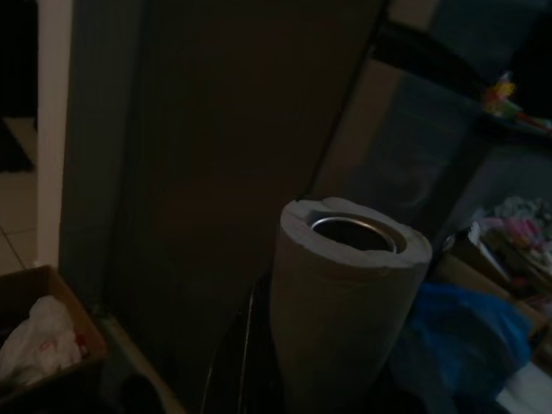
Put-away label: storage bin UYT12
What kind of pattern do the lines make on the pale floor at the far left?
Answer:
The lines form a tiled grid on the pale floor.
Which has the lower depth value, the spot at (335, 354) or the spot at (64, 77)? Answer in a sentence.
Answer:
The closer one is the spot at (335, 354).
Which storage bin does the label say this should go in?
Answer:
The label says it should go in storage bin UYT12.
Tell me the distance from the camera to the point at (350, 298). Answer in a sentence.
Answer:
I'd estimate 5.8 centimetres.
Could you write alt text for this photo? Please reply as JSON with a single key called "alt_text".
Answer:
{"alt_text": "A dim, cluttered room with a pale cylindrical object topped by a metal-rimmed opening, and boxes and bags nearby."}
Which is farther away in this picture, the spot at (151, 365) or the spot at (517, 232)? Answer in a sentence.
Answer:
The more distant is the spot at (517, 232).
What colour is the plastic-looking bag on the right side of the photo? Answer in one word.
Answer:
Blue
